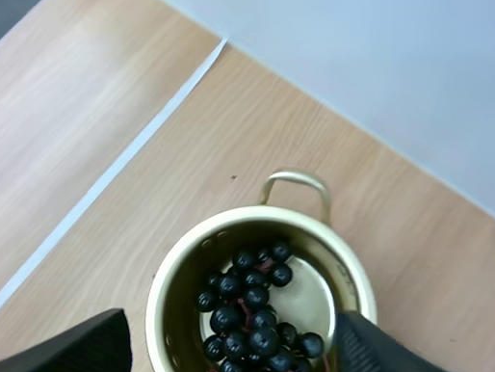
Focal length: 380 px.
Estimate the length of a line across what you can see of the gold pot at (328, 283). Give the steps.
True size ≈ 16.4 cm
Opposite edges: (147, 344), (369, 283)
Apparent size = sqrt((369 - 147)^2 + (344 - 283)^2) = 230 px
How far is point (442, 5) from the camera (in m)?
0.21
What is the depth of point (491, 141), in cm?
26.8
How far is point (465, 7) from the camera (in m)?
0.20
